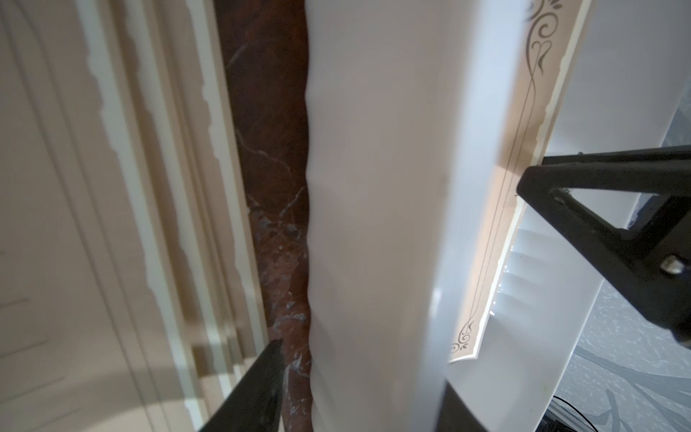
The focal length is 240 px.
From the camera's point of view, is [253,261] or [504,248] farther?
[504,248]

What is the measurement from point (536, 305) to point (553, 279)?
0.093ft

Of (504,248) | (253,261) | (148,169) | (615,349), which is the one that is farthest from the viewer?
(615,349)

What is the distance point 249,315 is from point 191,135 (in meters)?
0.06

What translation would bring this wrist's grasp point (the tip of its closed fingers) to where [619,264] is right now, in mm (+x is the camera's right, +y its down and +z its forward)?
(123, -30, 12)

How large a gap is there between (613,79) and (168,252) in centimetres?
26.8

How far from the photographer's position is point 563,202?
0.402 ft

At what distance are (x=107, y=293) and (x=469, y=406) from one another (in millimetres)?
264

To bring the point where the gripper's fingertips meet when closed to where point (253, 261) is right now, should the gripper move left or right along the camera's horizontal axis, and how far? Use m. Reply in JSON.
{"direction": "left", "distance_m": 0.032}

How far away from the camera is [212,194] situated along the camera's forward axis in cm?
7.3

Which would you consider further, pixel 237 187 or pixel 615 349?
pixel 615 349

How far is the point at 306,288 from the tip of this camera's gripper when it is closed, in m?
0.03

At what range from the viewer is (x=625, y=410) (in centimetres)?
55.0

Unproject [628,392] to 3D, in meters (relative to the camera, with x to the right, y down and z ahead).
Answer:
(0.634, 0.370, 0.536)

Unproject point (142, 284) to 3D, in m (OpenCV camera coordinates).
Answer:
(-0.057, 0.019, 0.069)

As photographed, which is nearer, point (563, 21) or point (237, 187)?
point (237, 187)

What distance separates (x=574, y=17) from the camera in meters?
0.10

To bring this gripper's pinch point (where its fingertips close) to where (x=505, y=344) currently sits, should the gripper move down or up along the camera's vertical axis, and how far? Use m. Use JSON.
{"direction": "down", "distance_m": 0.072}

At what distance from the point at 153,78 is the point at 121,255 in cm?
4.4

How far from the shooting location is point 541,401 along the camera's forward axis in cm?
21.6

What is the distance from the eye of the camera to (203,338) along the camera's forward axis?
0.08 meters

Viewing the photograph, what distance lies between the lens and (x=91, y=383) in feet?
0.23

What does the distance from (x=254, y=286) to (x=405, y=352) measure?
0.06 m

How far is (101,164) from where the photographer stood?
57mm

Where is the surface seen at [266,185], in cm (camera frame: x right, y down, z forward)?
(-2.8, -1.0, 8.7)

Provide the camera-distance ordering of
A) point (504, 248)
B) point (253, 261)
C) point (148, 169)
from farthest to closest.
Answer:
point (504, 248) > point (253, 261) > point (148, 169)

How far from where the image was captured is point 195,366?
8.5 centimetres
